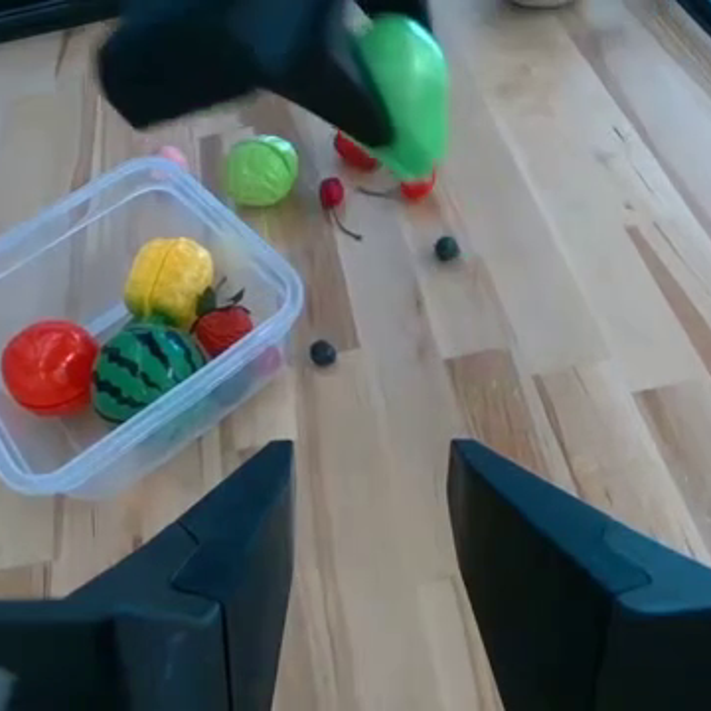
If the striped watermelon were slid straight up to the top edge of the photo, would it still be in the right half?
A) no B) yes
A
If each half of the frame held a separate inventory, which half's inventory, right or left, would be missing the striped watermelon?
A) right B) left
A
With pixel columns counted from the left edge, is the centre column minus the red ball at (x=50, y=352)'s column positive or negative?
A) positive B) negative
A
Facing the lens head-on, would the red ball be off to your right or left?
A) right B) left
A
